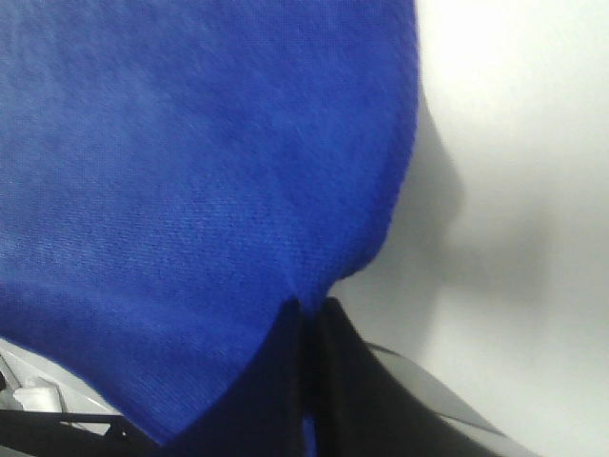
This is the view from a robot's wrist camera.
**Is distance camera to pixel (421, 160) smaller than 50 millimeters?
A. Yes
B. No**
B. No

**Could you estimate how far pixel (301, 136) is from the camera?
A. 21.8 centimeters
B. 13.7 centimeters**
B. 13.7 centimeters

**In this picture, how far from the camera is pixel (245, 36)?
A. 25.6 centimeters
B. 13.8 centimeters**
B. 13.8 centimeters

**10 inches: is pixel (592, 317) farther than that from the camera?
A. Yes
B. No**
B. No

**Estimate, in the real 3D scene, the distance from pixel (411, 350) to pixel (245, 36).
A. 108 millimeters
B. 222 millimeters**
A. 108 millimeters

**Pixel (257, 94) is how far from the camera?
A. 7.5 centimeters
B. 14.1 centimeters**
B. 14.1 centimeters

